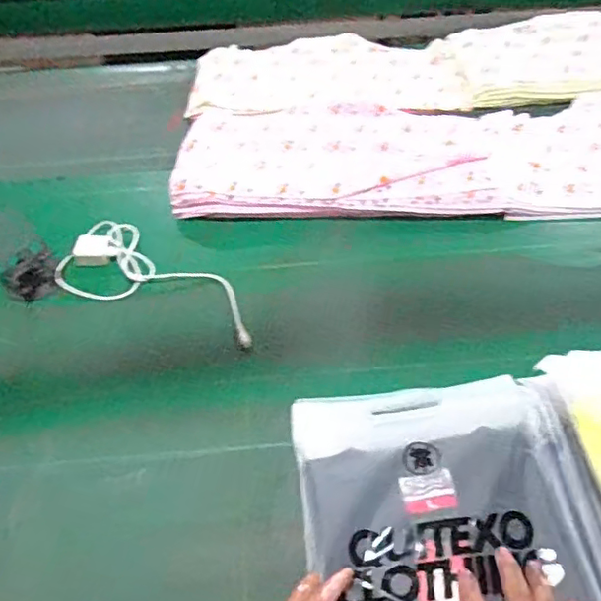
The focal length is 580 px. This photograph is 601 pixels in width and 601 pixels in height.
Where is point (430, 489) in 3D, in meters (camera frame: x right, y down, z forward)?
(0.124, 0.181, 0.553)

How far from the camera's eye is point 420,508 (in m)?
0.543

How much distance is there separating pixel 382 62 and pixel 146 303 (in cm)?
69.7

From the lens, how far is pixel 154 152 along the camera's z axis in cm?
104.7

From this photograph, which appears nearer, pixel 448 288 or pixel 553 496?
pixel 553 496

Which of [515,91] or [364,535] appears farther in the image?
[515,91]

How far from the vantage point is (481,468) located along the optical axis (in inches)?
21.93

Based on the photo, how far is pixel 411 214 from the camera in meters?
0.845

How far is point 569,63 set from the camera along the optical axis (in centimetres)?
108.1

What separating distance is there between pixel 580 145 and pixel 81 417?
0.842 meters

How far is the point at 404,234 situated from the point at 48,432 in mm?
533

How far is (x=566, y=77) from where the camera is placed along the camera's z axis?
3.462 feet

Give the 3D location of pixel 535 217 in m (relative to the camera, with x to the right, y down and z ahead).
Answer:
(0.345, -0.122, 0.847)

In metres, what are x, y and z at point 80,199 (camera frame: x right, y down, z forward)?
(-0.370, -0.170, 0.970)

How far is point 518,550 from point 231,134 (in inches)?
28.82

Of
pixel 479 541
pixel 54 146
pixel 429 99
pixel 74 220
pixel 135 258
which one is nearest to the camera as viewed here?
pixel 479 541

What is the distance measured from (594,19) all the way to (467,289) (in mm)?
744

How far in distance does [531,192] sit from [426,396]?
15.85 inches

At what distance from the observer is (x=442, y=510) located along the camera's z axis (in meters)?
0.539

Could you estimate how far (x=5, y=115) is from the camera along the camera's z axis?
1514 mm

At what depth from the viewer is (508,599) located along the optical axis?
1.492 feet

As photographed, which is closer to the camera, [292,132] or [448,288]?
[448,288]

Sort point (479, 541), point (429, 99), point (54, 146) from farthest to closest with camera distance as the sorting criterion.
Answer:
point (54, 146)
point (429, 99)
point (479, 541)
